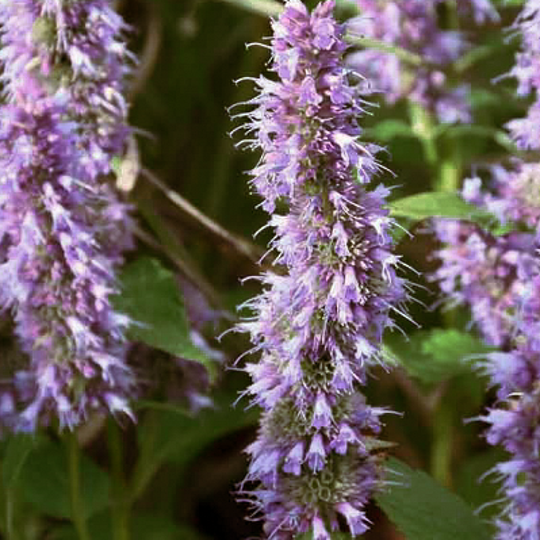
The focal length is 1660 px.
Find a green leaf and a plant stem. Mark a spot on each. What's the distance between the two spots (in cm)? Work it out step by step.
Green leaf: at (183, 435), depth ≈ 37.3 cm
Plant stem: at (443, 443), depth ≈ 38.3 cm
Offset across the image ≈ 5.9 cm
Depth offset = 38.3 - 37.3 = 1.0 cm
Distance = √(offset across the image² + depth offset²) = √(5.9² + 1.0²) = 6.0 cm
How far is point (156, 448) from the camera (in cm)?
37.1
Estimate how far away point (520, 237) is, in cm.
33.4
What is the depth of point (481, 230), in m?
0.341
